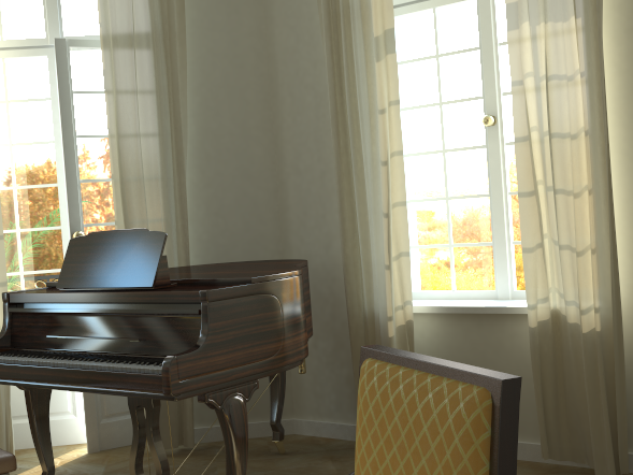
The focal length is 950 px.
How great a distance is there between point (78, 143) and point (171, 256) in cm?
97

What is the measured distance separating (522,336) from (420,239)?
40.5 inches

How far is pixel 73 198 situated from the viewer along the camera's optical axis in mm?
6113

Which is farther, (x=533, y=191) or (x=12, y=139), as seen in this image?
(x=12, y=139)

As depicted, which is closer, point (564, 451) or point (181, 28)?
point (564, 451)

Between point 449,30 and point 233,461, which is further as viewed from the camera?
point 449,30

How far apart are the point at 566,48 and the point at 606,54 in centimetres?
24

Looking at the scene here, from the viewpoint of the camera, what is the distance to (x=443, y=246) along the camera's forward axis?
590 centimetres

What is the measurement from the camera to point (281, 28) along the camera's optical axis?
6.18 meters

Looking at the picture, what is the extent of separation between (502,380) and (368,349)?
0.62 m

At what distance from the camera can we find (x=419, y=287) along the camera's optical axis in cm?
603

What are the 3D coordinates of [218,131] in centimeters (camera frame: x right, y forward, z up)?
(-64, 623, 69)

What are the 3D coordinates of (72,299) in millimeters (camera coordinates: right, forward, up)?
(-1179, 4571, -299)

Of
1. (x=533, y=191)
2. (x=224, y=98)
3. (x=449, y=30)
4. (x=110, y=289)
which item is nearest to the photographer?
(x=110, y=289)

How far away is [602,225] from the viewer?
15.8 ft

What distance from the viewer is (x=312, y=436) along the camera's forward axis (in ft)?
20.3

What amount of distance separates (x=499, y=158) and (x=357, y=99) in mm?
902

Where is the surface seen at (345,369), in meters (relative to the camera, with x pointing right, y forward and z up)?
(0.18, 6.03, -0.83)

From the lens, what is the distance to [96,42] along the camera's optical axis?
20.4 ft

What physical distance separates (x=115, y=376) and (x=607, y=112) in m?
2.78

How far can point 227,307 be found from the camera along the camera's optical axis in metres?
4.08

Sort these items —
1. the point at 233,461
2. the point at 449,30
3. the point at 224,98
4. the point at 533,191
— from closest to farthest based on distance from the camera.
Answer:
the point at 233,461, the point at 533,191, the point at 449,30, the point at 224,98

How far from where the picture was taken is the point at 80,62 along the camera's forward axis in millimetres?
6187
